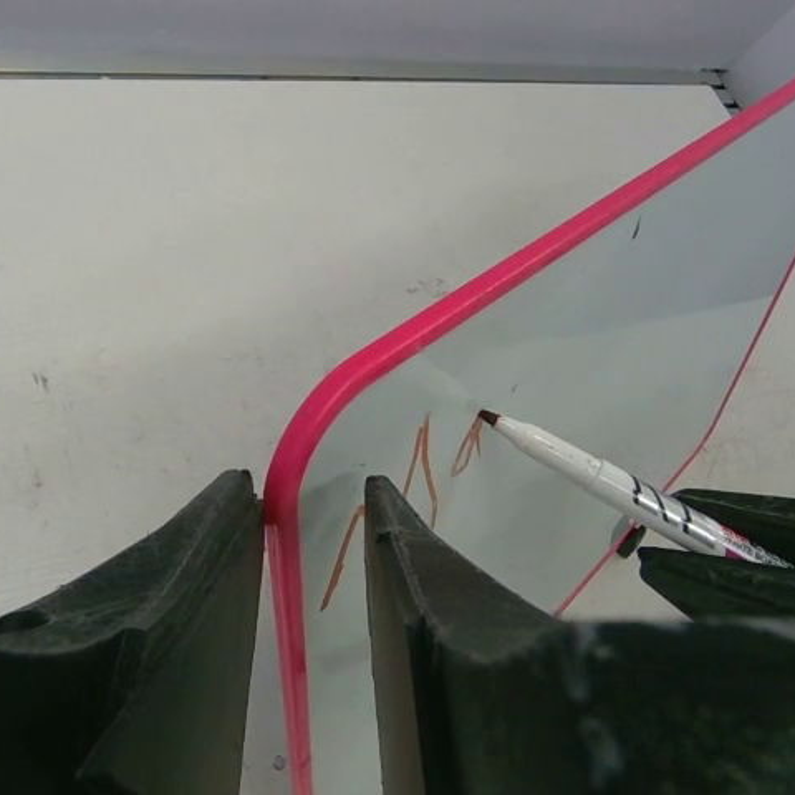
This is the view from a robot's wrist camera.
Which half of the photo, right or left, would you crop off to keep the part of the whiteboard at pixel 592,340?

Left

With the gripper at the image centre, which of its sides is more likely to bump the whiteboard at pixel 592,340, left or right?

Right

